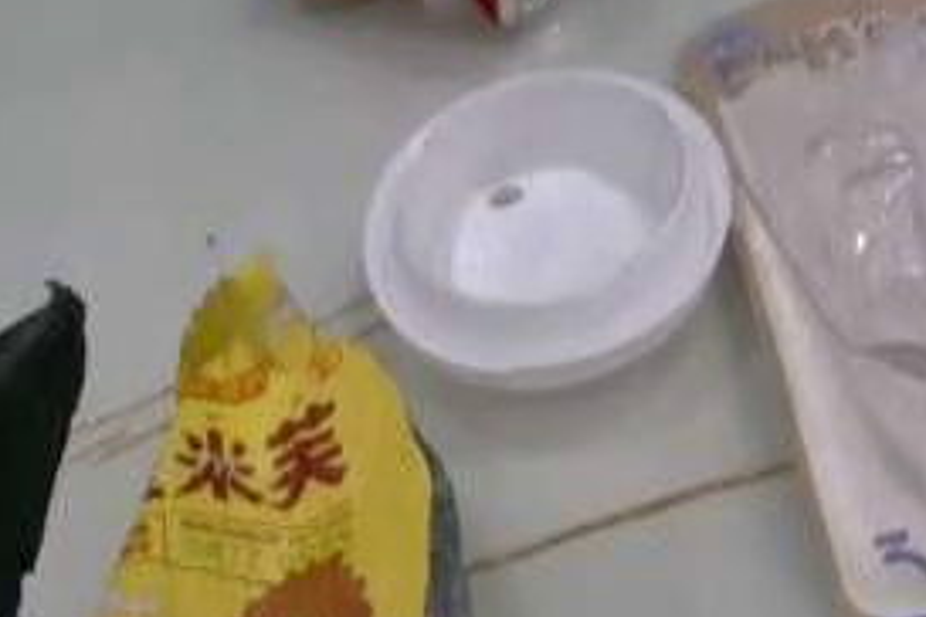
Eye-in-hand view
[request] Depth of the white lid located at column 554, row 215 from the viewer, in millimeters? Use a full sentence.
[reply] The estimated depth of the white lid located at column 554, row 215 from the camera is 308 millimeters.
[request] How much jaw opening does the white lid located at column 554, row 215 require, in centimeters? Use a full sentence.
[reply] The real width of the white lid located at column 554, row 215 is roughly 9.2 centimeters.
